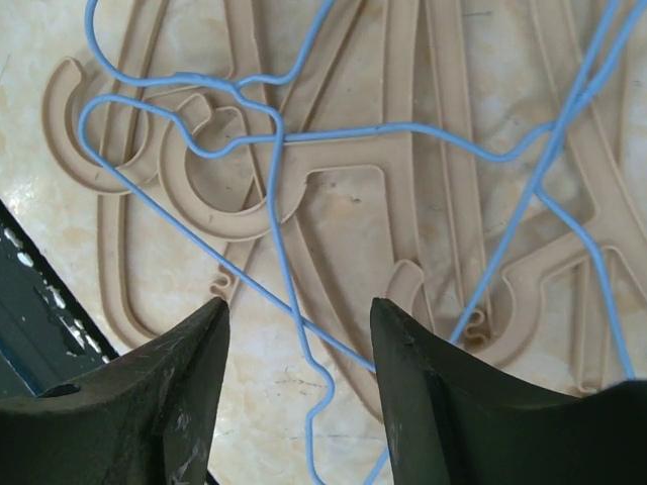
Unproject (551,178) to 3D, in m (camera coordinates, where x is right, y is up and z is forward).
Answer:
(0.115, 0.033, 0.223)

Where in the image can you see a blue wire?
[279, 243]

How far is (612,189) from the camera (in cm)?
22.0

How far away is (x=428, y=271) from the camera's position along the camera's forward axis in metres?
0.243

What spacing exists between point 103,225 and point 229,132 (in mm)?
100

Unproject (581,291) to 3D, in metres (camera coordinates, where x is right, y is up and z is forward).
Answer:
(0.137, -0.026, 0.233)

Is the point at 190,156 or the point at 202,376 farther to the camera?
the point at 190,156

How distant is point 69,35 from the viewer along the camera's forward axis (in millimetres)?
244

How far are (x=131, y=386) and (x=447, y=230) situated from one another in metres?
0.193

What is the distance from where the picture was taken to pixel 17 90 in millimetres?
256

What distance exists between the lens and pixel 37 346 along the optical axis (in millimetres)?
291

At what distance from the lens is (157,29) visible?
0.236m

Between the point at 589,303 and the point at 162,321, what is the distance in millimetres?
248

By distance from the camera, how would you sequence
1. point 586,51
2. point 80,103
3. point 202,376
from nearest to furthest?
point 202,376 → point 586,51 → point 80,103

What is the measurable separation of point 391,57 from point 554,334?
0.565 feet

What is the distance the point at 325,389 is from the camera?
26.8 cm

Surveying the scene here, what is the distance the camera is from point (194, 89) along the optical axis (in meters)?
0.237

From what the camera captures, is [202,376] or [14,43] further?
[14,43]
